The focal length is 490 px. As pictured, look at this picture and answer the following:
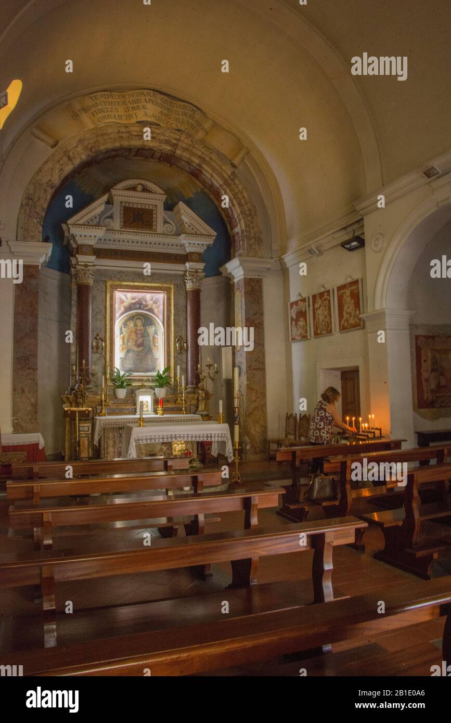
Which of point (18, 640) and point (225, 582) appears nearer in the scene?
point (18, 640)

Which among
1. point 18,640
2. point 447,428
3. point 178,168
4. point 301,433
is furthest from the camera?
point 178,168

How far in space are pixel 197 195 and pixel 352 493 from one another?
33.0 ft

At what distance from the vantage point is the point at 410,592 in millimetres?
2121

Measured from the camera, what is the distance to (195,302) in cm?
1241

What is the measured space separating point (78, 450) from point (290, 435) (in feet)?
15.2

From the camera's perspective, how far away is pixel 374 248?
8.34m

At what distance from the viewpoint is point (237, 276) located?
11.7 m

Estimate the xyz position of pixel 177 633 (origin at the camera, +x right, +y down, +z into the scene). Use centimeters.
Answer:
(-18, 102, 184)

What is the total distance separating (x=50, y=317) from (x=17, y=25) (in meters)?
6.13

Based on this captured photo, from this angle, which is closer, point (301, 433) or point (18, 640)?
point (18, 640)

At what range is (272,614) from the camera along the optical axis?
6.63ft

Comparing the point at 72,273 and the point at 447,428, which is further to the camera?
the point at 72,273

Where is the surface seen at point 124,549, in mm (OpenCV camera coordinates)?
(-577, 1071, 2801)

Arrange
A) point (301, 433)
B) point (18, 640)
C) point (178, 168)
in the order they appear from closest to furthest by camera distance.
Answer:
1. point (18, 640)
2. point (301, 433)
3. point (178, 168)

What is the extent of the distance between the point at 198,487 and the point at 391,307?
5.10 metres

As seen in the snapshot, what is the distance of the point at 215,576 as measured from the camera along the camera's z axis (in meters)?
4.32

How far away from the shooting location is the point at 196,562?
2590 mm

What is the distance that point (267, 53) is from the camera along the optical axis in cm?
897

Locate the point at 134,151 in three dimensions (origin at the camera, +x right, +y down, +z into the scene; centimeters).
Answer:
(-219, -508, 1184)

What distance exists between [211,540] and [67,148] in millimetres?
10017

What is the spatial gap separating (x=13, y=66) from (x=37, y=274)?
12.0ft

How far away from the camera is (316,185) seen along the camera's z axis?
10.2 m
